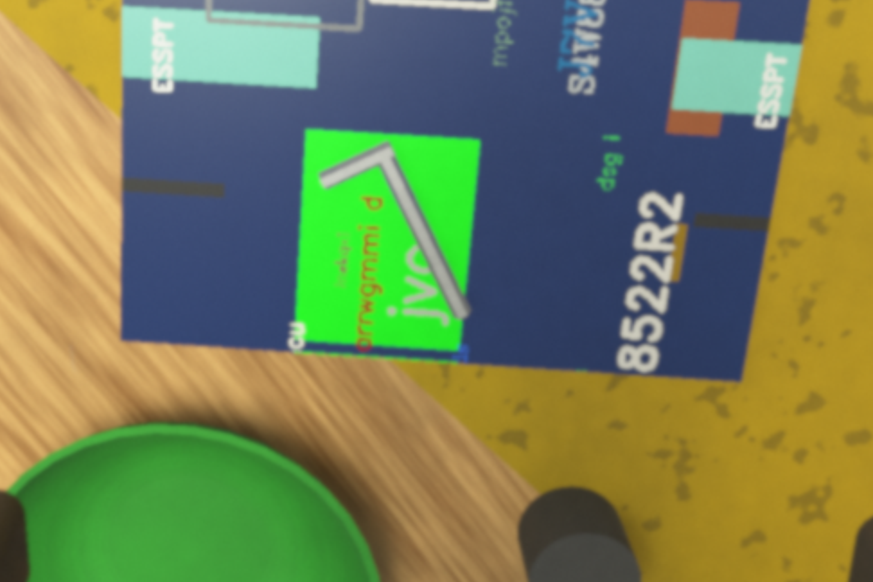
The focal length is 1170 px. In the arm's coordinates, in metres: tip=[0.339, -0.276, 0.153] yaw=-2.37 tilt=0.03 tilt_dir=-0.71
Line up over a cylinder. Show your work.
Cylinder: pixel (577, 557)
Going straight down, the gripper lands at: (381, 85)
Error right in the image ≈ 0.069 m
Error up in the image ≈ -0.157 m
Image right, in the arm's axes = (cos(yaw), sin(yaw)) = (cos(-2.37), sin(-2.37)) = (-0.717, -0.697)
Image up, in the arm's axes = (-sin(yaw), cos(yaw)) = (0.697, -0.717)
Move = error right × image right + error up × image up = 0.069 × (-0.717, -0.697) + (-0.157) × (0.697, -0.717) = (-0.159, 0.064) m
Target = tip + move = (0.339, -0.276) + (-0.159, 0.064) = (0.180, -0.212) m
Distance to move = √((-0.159)² + 0.064²) = 0.171 m
Lined up before the move (within 0.02 m)? 0.171 ≥ 0.02, so no
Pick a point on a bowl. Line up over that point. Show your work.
Bowl: pixel (187, 534)
Going straight down, the gripper lands at: (381, 85)
Error right in the image ≈ -0.065 m
Error up in the image ≈ -0.170 m
Image right, in the arm's axes = (cos(yaw), sin(yaw)) = (cos(-2.37), sin(-2.37)) = (-0.717, -0.697)
Image up, in the arm's axes = (-sin(yaw), cos(yaw)) = (0.697, -0.717)
Move = error right × image right + error up × image up = -0.065 × (-0.717, -0.697) + (-0.170) × (0.697, -0.717) = (-0.072, 0.167) m
Target = tip + move = (0.339, -0.276) + (-0.072, 0.167) = (0.267, -0.109) m
Distance to move = √((-0.072)² + 0.167²) = 0.182 m
Lined up before the move (within 0.02 m)? 0.182 ≥ 0.02, so no
